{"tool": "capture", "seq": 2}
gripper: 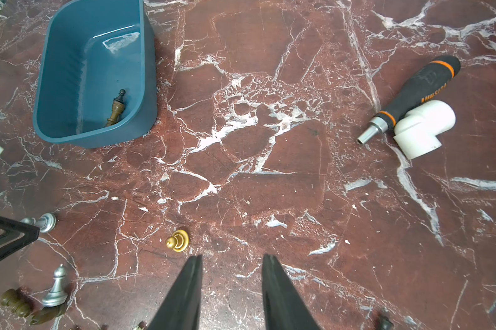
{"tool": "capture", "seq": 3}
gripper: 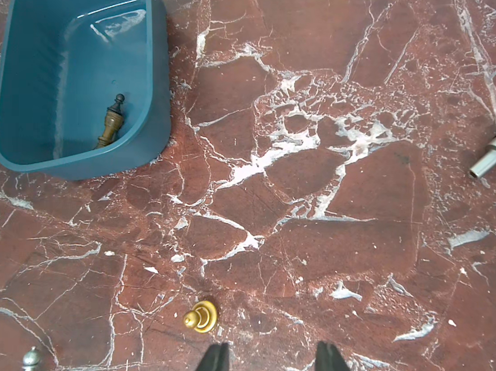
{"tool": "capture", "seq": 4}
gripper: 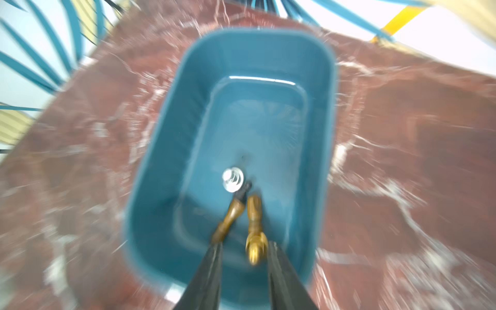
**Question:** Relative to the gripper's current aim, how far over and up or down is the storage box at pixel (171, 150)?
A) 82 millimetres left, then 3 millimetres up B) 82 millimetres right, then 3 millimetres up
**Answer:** A)

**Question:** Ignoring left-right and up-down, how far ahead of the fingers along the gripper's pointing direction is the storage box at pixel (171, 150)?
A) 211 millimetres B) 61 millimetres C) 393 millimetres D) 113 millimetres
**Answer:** D)

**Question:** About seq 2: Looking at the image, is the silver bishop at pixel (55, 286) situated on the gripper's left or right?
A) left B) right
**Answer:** A)

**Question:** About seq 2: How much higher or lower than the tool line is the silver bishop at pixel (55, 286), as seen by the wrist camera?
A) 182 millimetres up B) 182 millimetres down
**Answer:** B)

